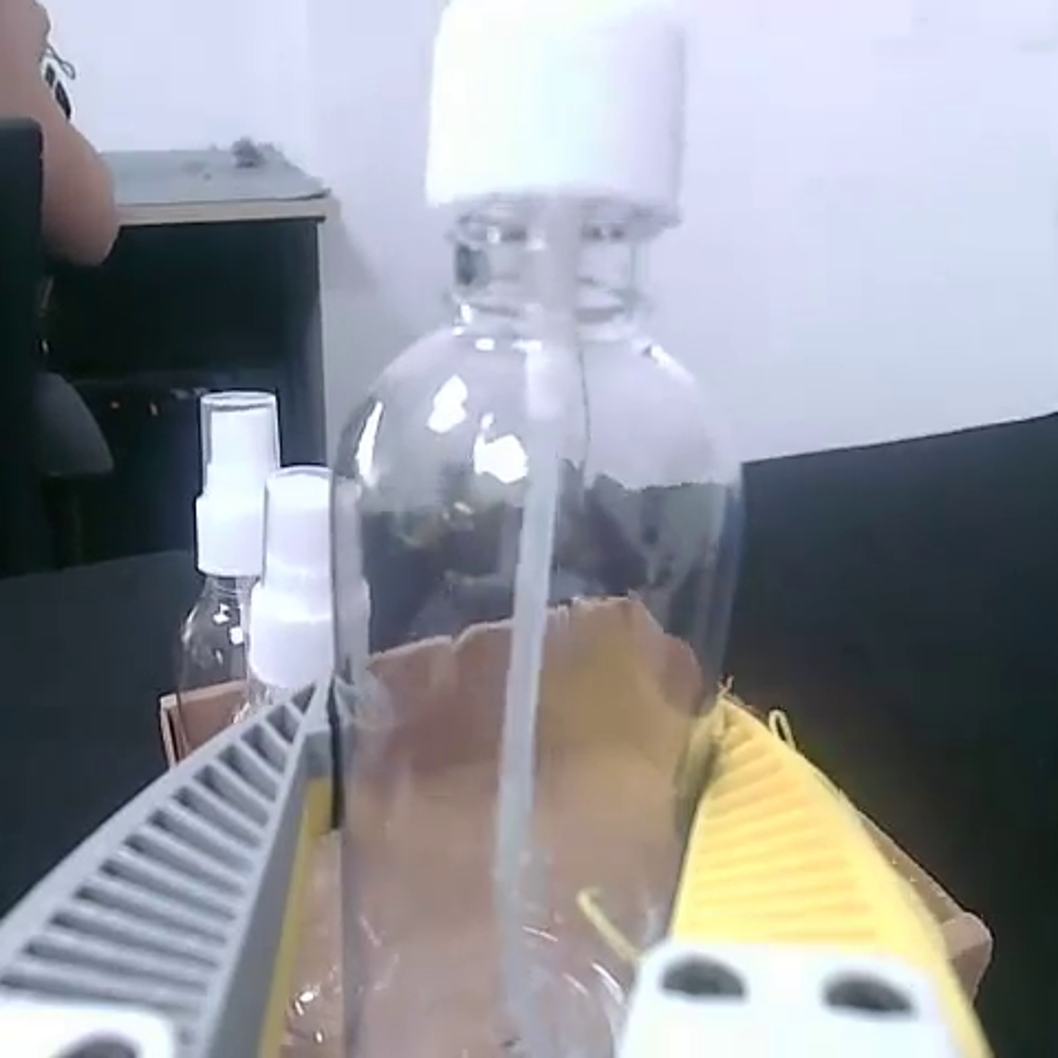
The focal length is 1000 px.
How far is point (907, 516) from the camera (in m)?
0.56
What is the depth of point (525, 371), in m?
0.09
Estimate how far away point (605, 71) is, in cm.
8.7
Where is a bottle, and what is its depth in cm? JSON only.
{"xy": [538, 468], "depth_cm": 9.1}
